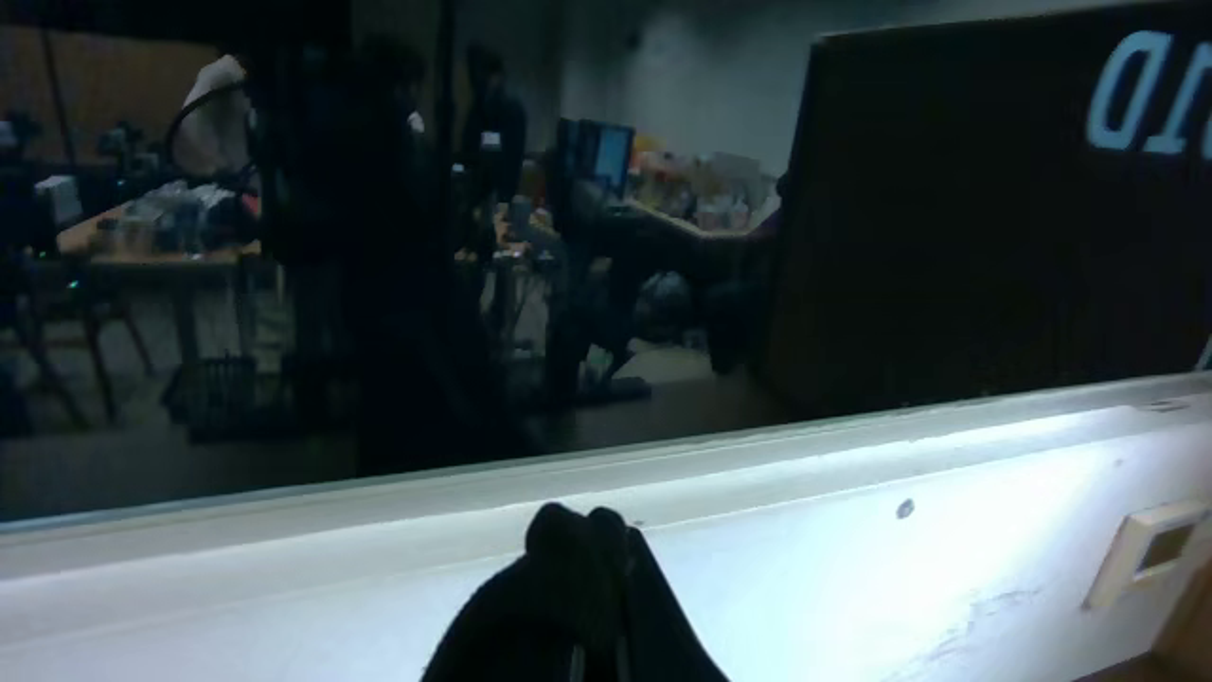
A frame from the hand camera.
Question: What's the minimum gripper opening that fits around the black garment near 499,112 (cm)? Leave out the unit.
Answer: 3.4

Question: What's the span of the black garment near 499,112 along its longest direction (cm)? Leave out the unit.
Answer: 5.1

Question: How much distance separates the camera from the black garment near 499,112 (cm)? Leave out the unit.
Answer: 33.3

